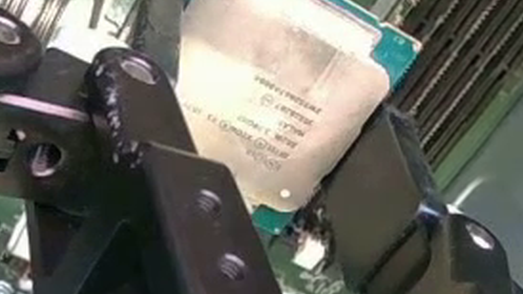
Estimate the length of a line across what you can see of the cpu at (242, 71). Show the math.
Real size ~ 3.9 cm
Edge pixels: (181, 32), (351, 143)
Apparent size = sqrt((351 - 181)**2 + (143 - 32)**2) = 203 px
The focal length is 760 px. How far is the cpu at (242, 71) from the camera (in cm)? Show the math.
Depth = focal length * real size / apparent size = 760 * 3.9 / 203 = 14.6 cm
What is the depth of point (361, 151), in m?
0.145
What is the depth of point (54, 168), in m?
0.109
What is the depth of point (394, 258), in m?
0.125
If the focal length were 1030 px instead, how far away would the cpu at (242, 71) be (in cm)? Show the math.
Depth = focal length * real size / apparent size = 1030 * 3.9 / 203 = 19.8 cm
